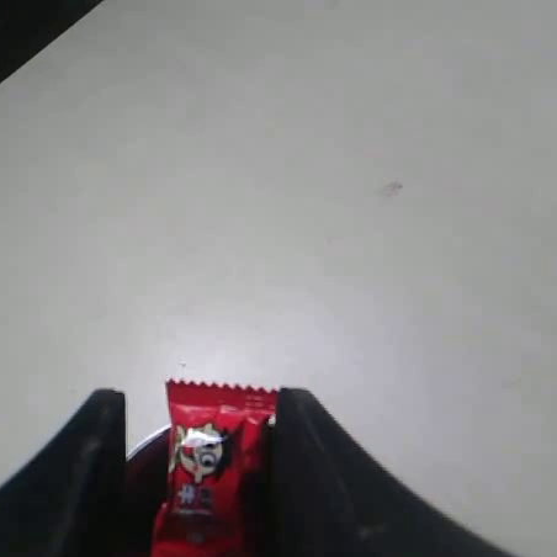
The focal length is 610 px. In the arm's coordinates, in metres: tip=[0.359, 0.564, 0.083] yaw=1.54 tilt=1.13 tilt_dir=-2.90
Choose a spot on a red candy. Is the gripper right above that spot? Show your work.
Red candy: pixel (203, 547)
Going straight down, the gripper lands at: (201, 431)
Error right in the image ~ 0.000 m
Error up in the image ~ -0.021 m
Image right, in the arm's axes = (cos(yaw), sin(yaw)) = (cos(1.54), sin(1.54)) = (0.031, 1.000)
Image up, in the arm's axes = (-sin(yaw), cos(yaw)) = (-1.000, 0.031)
Move = error right * image right + error up * image up = 0.000 * (0.031, 1.000) + (-0.021) * (-1.000, 0.031) = (0.021, -0.001) m
Target = tip + move = (0.359, 0.564) + (0.021, -0.001) = (0.380, 0.563) m
Length of the move = sqrt(0.021**2 + (-0.001)**2) = 0.021 m
Lined up (within 0.02 m)? 0.021 >= 0.02, so no
